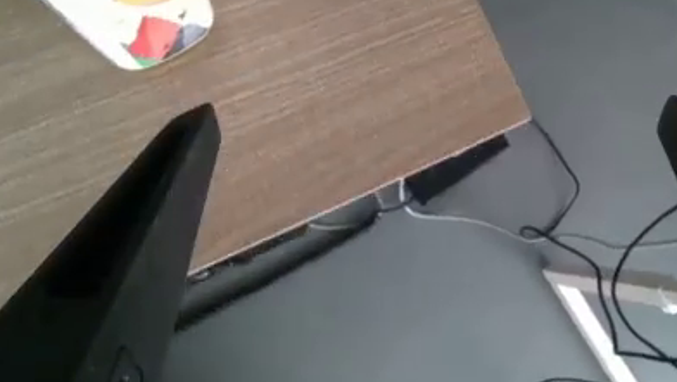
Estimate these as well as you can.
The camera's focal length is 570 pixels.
- The surface at (531, 251) is how far from the camera, in cm?
= 108.2
- So how far is the surface at (645, 63) from the surface at (327, 45), in cm?
= 109.5
- I'd like to know how much farther the surface at (645, 63) is than the surface at (327, 45) from where the camera is. Use cm.
= 83.9
- Tell me if the surface at (347, 311) is nearer to the camera than 50 cm.
= No
- Could you estimate how far the surface at (423, 196) is from the camera, in cm?
= 102.9
- Work out how far the surface at (608, 216) is from the camera's viewpoint. Use cm.
= 110.8
